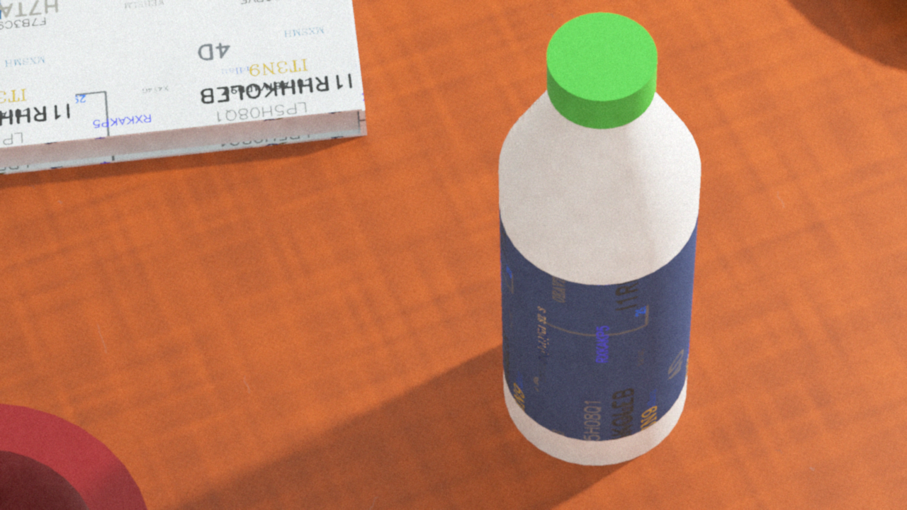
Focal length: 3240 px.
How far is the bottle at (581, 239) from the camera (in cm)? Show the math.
Actual size: about 5.6 cm
Endpoints: (499, 239), (696, 239)
Size in the image = 696 - 499 = 197 px
Distance = focal length * actual size / size in the image = 3240 * 5.6 / 197 = 92.1 cm
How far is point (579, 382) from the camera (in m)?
0.963
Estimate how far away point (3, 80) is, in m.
1.073
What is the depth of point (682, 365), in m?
0.986
